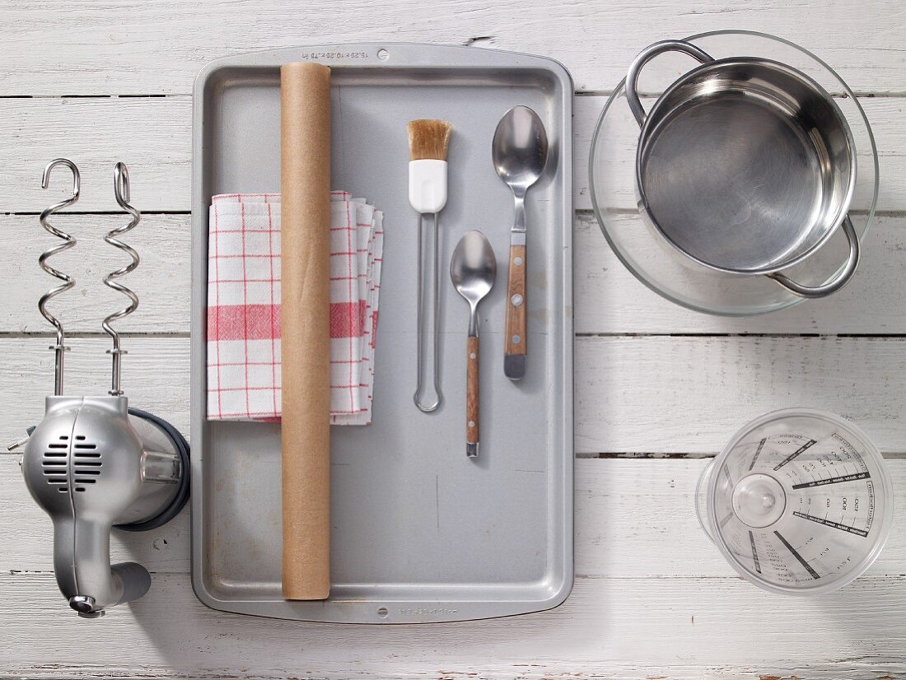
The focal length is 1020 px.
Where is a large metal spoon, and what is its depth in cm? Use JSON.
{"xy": [518, 174], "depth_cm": 78.0}
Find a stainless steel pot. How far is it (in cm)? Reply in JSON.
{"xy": [745, 165], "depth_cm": 73.0}
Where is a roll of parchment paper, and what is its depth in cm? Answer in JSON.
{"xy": [305, 331], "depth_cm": 74.2}
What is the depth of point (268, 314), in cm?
76.5
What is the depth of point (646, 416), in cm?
78.8
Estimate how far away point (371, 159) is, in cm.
78.8
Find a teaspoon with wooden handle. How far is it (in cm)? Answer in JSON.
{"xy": [472, 289], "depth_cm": 77.5}
